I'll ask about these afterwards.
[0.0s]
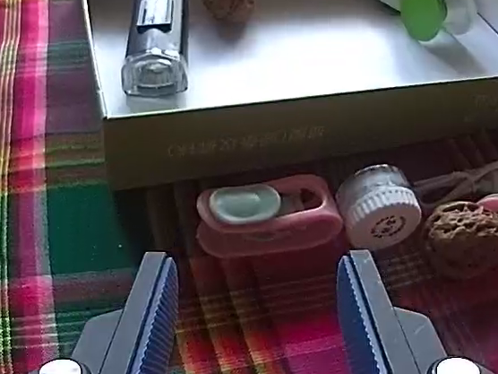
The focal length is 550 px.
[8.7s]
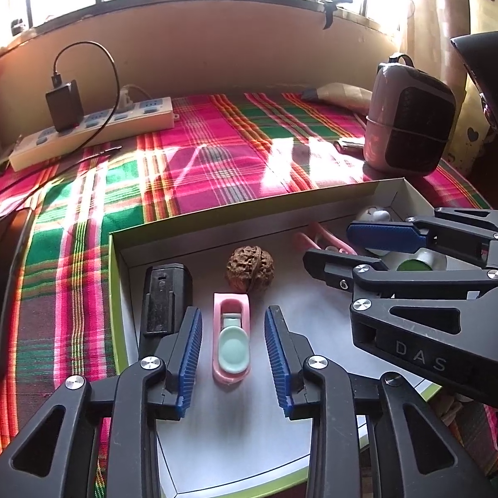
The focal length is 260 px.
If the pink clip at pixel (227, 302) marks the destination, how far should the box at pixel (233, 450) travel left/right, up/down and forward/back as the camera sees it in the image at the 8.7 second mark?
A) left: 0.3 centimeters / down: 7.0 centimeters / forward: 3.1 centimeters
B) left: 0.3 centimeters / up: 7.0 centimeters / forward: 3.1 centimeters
B
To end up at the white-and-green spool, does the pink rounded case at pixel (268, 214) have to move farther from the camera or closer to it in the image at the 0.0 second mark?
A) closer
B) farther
B
